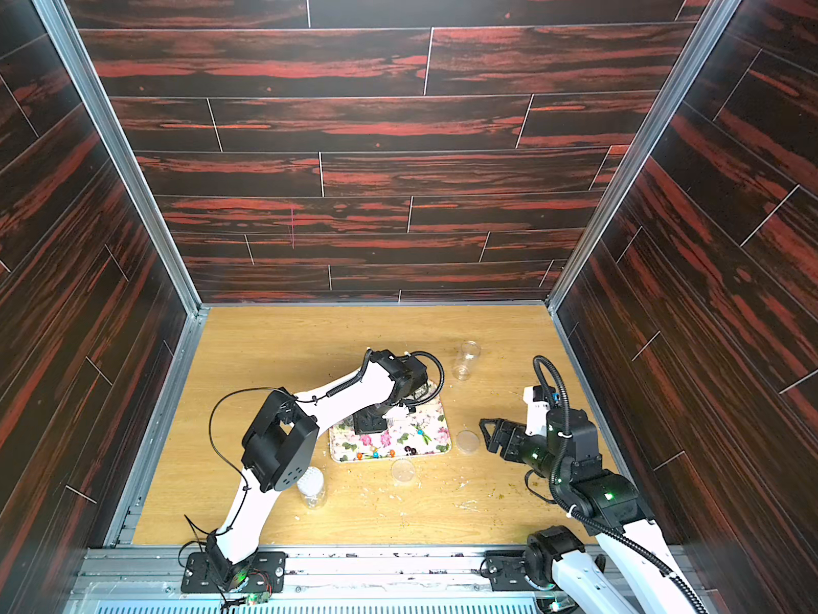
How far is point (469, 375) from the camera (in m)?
1.051
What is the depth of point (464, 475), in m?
0.879
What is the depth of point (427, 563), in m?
0.777
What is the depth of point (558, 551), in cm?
64.1
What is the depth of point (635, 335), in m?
0.884
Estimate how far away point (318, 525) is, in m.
0.814
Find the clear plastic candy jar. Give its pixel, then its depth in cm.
(468, 351), 99.8 cm
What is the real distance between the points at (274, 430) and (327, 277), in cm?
68.1
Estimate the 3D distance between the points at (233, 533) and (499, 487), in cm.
58.4
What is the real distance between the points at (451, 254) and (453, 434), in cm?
50.7
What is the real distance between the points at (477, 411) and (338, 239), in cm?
59.4
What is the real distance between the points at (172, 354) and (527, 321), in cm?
110.2
